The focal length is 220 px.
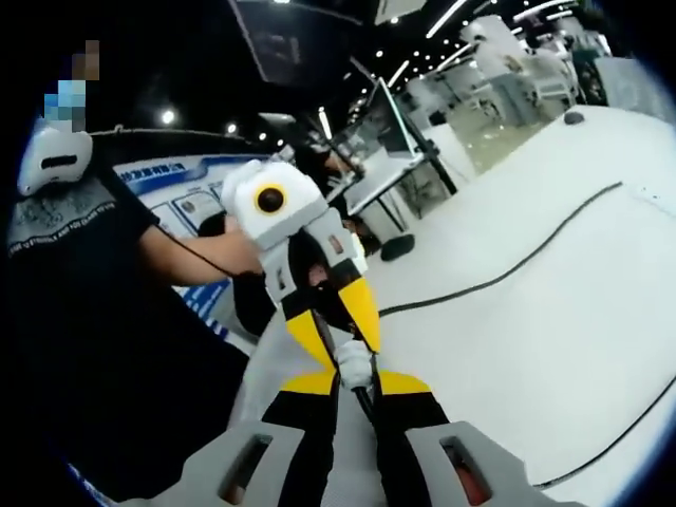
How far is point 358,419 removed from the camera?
26.5cm

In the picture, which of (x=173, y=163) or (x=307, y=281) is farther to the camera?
(x=173, y=163)

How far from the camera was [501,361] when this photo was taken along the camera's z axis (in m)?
0.20

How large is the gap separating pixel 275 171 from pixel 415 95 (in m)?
5.71

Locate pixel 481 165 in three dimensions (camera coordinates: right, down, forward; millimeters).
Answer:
(1622, -1184, 2178)

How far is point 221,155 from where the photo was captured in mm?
2443

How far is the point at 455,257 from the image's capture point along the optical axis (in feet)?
1.31

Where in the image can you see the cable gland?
(357, 364)

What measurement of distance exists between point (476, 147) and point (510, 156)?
2863mm

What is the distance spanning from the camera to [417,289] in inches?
16.08

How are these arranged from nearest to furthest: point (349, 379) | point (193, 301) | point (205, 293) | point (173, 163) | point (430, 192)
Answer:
point (349, 379), point (193, 301), point (205, 293), point (173, 163), point (430, 192)

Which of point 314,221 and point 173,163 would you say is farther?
point 173,163

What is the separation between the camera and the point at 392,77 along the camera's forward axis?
3791 mm

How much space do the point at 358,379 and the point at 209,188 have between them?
253.5cm

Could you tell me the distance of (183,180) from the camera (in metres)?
1.65

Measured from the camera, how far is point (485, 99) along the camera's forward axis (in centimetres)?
262.7

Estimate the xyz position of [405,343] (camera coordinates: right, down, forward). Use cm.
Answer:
(9.1, 12.9, 33.1)

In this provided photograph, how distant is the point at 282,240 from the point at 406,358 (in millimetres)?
249
